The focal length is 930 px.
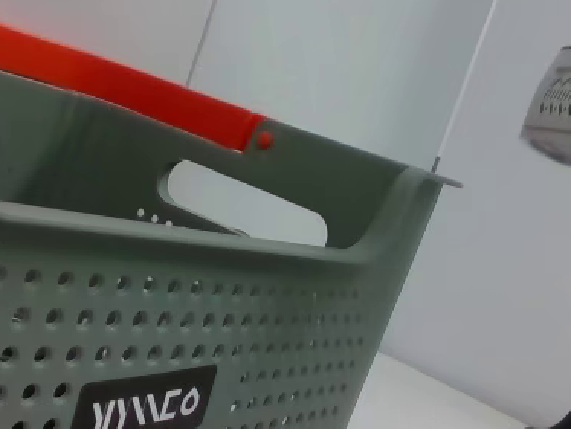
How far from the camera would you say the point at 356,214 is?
441 mm

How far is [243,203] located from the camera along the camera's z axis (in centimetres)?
74.9

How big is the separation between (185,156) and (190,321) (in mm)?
240

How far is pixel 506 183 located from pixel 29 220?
75.1 cm

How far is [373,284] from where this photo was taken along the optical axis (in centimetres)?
36.7

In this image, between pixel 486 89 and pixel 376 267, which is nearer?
pixel 376 267

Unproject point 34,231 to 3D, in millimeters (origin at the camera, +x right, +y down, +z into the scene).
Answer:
(-59, 4, 216)

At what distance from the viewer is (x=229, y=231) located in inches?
19.32

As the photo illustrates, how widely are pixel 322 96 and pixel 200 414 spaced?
47.8 cm

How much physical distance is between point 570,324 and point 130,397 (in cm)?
68.2

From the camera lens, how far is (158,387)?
0.273m

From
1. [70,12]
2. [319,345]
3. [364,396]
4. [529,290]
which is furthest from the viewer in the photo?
[529,290]

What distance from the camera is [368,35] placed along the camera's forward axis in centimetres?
76.9

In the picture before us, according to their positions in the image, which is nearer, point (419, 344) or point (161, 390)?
point (161, 390)

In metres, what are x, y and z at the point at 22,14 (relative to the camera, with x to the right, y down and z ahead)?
(-0.141, -0.108, 0.492)

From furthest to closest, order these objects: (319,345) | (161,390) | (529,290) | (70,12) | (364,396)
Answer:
(529,290), (364,396), (70,12), (319,345), (161,390)

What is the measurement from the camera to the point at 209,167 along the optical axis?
1.644 ft

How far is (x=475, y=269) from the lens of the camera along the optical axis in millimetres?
918

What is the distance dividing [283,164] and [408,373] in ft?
1.555

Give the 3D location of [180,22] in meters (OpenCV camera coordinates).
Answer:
(-0.067, -0.123, 0.589)

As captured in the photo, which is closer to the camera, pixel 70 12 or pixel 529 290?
pixel 70 12

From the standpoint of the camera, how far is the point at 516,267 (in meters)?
0.899
